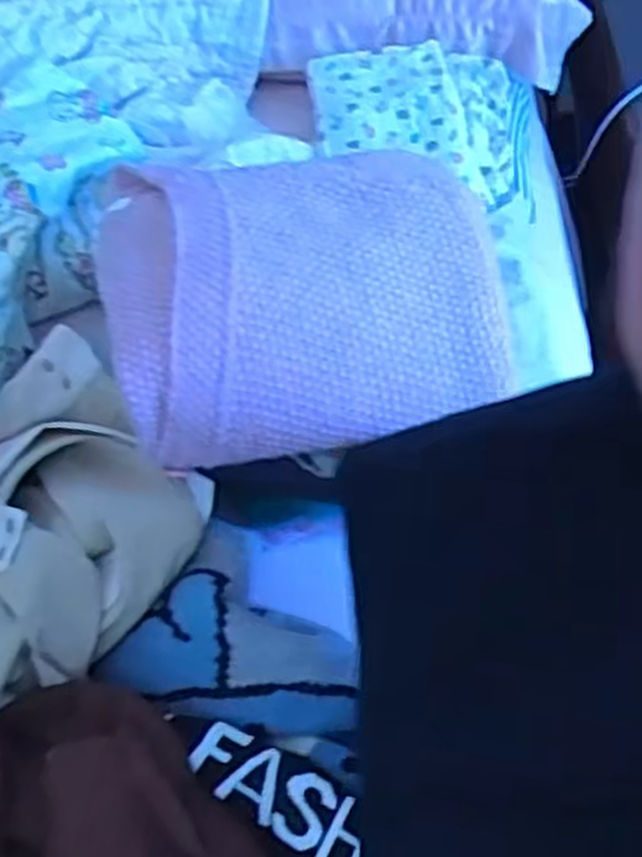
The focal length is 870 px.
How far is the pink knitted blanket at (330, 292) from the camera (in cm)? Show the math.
Edge pixels: (102, 307), (505, 307)
Real size ≈ 29.3 cm
Apparent size = 505 - 102 = 403 px
Distance from the camera = focal length · real size / apparent size = 870 · 29.3 / 403 = 63.3 cm
